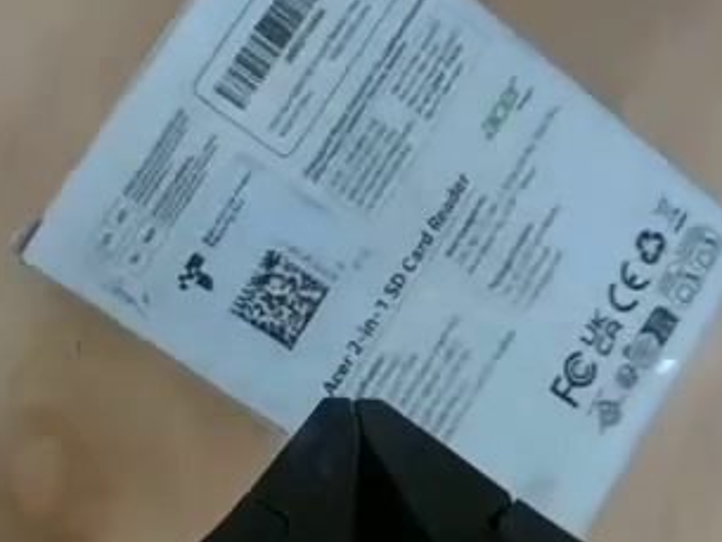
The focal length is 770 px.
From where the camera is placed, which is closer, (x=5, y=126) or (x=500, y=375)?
(x=5, y=126)

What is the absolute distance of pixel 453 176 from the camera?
0.479 ft

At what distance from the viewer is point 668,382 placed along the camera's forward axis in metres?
0.17

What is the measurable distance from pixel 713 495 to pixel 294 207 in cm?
12.2

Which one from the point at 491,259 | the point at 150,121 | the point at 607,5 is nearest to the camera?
the point at 150,121

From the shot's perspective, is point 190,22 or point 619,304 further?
point 619,304

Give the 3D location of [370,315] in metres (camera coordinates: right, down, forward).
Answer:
(0.001, 0.008, 0.141)

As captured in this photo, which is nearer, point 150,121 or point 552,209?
point 150,121

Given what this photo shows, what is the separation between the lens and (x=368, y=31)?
0.14 metres

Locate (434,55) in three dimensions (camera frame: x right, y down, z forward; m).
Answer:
(0.013, -0.039, 0.144)

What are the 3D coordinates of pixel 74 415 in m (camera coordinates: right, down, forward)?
(-0.052, 0.026, 0.132)

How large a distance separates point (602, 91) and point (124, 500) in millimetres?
129

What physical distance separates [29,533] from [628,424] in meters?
0.12

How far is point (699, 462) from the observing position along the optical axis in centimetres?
18.3

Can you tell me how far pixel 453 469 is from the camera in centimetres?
8.2

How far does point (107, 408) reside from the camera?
0.14m

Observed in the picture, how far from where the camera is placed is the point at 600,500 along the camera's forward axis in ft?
0.52

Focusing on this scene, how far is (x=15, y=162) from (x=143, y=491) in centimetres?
6.4

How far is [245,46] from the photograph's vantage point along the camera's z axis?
13.2 cm

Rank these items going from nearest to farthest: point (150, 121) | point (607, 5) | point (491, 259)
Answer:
point (150, 121)
point (491, 259)
point (607, 5)

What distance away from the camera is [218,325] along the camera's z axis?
5.15 inches

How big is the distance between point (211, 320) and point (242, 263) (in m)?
0.01

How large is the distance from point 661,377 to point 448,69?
76 millimetres
